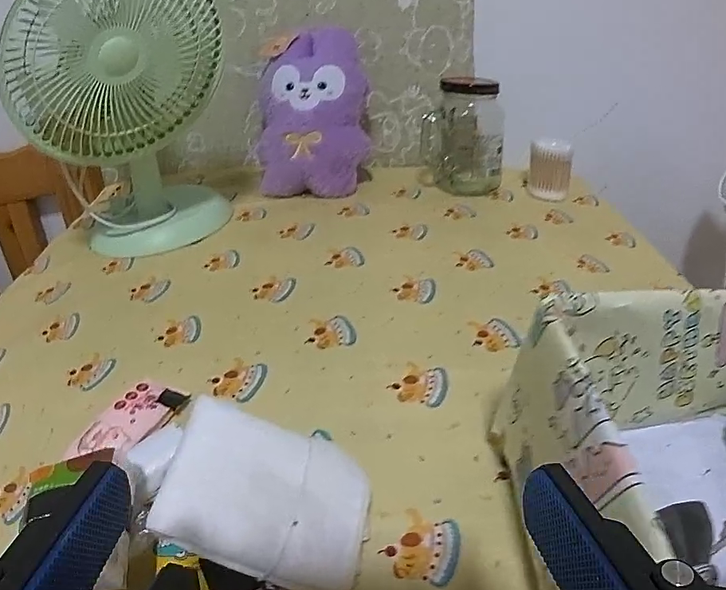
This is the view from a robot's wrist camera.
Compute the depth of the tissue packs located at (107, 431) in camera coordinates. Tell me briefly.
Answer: Roughly 25.9cm.
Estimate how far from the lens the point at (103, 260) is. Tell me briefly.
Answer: 48.1cm or so.
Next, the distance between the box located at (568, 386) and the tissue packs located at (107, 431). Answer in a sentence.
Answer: They're about 25.2cm apart.
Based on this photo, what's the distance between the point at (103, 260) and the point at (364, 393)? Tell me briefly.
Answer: Close to 35.0cm.
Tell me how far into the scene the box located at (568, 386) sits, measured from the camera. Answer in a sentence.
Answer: I'd estimate 16.6cm.
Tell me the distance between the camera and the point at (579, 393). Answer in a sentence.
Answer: I'd estimate 15.7cm.
